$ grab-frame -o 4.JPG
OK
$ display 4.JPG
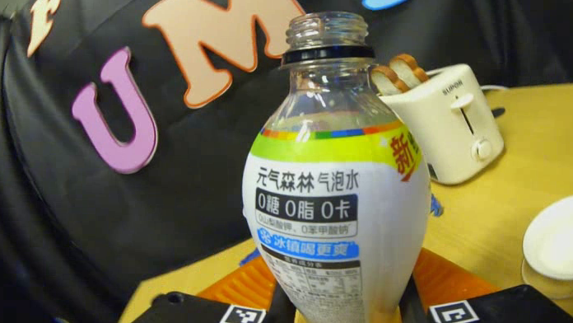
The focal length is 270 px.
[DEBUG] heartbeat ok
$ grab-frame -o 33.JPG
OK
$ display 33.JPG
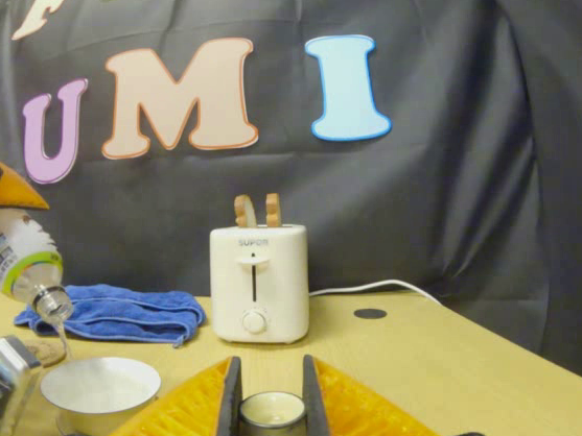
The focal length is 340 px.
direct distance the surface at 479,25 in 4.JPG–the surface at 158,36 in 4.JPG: 805 millimetres
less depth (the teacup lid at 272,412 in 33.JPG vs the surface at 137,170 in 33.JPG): The teacup lid at 272,412 in 33.JPG
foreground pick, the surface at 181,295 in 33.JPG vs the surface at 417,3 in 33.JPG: The surface at 181,295 in 33.JPG
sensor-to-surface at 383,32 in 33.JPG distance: 702 millimetres
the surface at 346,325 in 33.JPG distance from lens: 497 millimetres
